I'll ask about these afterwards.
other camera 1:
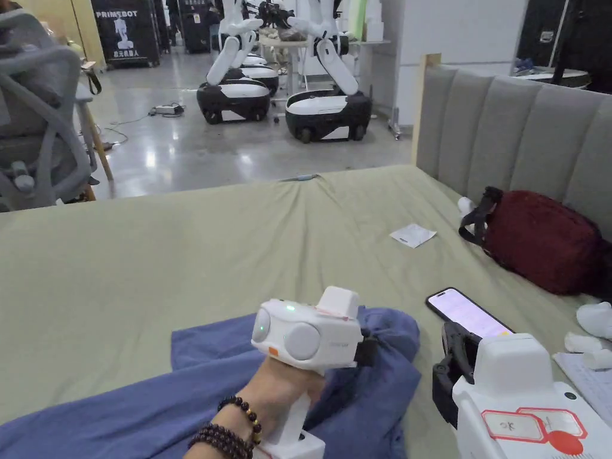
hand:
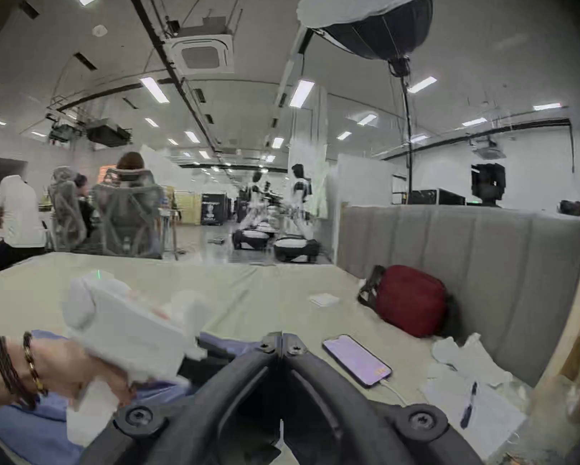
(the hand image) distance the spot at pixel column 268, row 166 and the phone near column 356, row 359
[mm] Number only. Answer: 7899
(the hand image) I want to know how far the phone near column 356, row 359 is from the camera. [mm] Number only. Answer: 348
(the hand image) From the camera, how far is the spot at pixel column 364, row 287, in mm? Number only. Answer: 645
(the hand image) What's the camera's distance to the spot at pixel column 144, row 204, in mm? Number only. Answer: 1100
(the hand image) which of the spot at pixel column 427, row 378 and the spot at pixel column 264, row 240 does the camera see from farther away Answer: spot at pixel column 264, row 240
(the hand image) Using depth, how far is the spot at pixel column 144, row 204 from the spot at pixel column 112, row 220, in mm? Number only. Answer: 270
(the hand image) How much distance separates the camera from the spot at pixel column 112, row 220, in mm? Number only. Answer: 1020
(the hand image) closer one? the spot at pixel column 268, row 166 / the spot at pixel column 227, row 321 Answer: spot at pixel column 227, row 321
